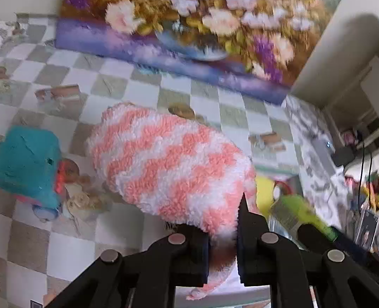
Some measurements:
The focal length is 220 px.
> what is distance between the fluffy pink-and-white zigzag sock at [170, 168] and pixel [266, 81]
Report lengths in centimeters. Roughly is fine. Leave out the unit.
48
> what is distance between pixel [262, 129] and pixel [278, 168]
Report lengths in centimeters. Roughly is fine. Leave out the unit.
10
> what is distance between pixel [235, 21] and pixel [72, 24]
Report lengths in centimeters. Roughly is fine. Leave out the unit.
36
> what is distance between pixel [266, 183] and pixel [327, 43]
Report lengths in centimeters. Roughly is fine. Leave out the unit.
46
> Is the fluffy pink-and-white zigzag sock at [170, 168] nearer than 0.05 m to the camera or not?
Nope
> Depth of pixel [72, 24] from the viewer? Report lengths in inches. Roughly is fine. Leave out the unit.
14
